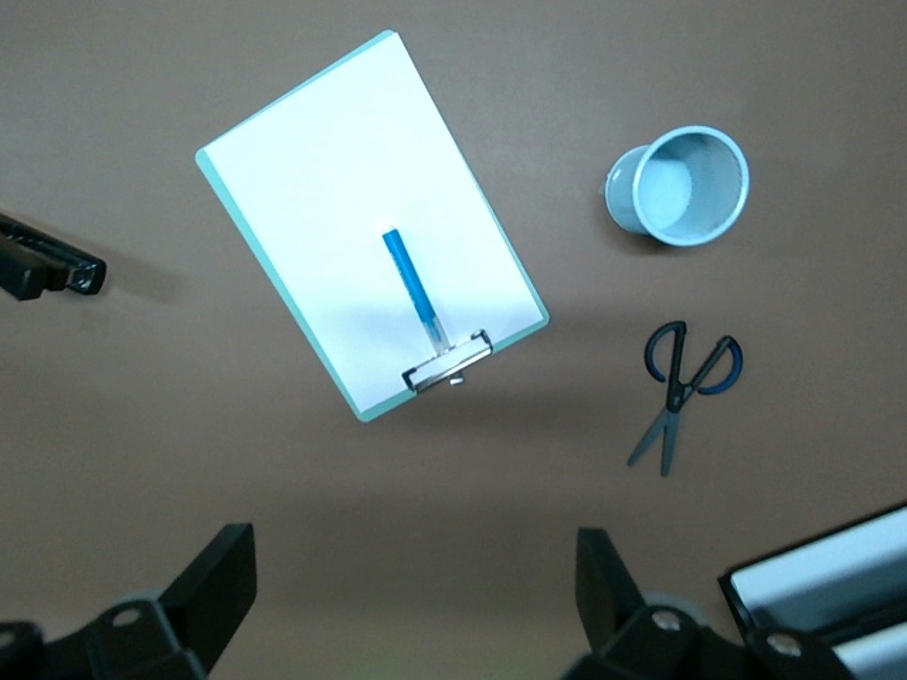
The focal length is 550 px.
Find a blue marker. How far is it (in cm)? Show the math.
Pixel: (432, 326)
Edge pixels: (389, 233), (444, 351)
Span in pixels = √((444 - 389)² + (351 - 233)²) = 130 px
Real span ≈ 12.7 cm
Distance = focal length × real span / span in pixels = 550 × 12.7 / 130 = 53.7 cm
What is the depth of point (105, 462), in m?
0.59
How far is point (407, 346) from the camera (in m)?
0.55
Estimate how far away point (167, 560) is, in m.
0.61
